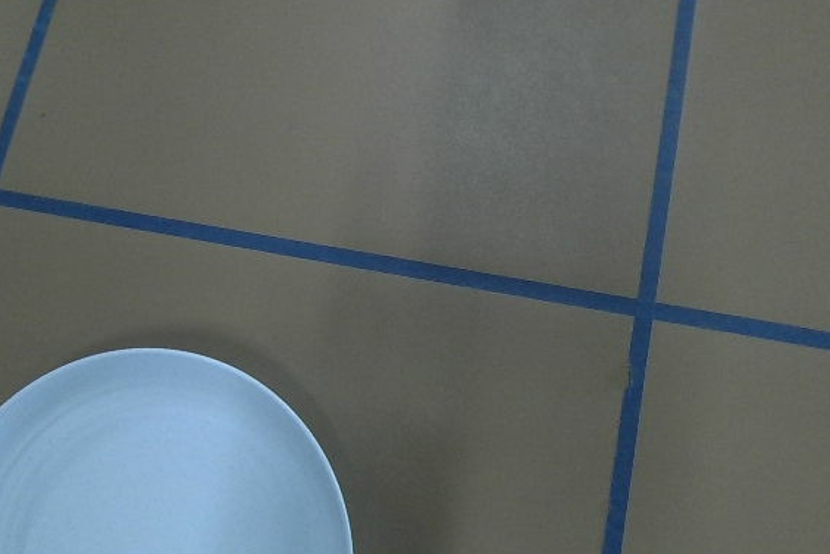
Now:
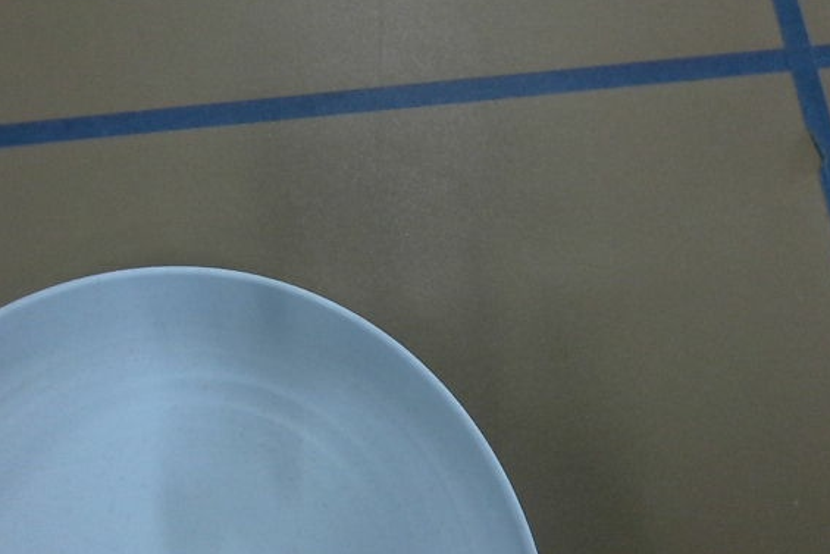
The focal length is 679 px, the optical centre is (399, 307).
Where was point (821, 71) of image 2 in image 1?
[655, 321]
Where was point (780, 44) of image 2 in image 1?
[635, 295]
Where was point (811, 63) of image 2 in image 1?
[650, 314]
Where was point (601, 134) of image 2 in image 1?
[496, 325]
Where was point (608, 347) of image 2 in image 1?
[453, 463]
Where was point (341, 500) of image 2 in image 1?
[270, 508]
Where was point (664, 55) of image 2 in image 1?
[556, 282]
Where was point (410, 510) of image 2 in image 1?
[306, 526]
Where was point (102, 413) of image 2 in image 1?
[150, 418]
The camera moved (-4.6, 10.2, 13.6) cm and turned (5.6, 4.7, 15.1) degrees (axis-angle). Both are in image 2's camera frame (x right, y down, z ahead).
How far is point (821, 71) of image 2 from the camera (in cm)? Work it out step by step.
In image 1: (655, 321)
Lens distortion: small
Without the rotation = (655, 321) rotated by (-5.6, -4.7, -15.1) degrees = (598, 327)
Disparity in y = 327 − 71 = 256 px
Pixels from centre = 327 − 307 = 20 px
Depth = (focal length × move down − pixels from centre × move ahead) ÷ disparity = (679 × 10.2 − 20 × 13.6) ÷ 256 = (6925.8 − 272) ÷ 256 = 6653.8 ÷ 256 = 26.0 cm
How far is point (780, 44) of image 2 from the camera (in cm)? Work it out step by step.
In image 1: (635, 295)
Lens distortion: small
Without the rotation = (635, 295) rotated by (-5.6, -4.7, -15.1) degrees = (572, 308)
Disparity in y = 308 − 44 = 264 px
Pixels from centre = 308 − 307 = 1 px
Depth = (focal length × move down − pixels from centre × move ahead) ÷ disparity = (679 × 10.2 − 1 × 13.6) ÷ 264 = (6925.8 − 13.6) ÷ 264 = 6912.2 ÷ 264 = 26.2 cm
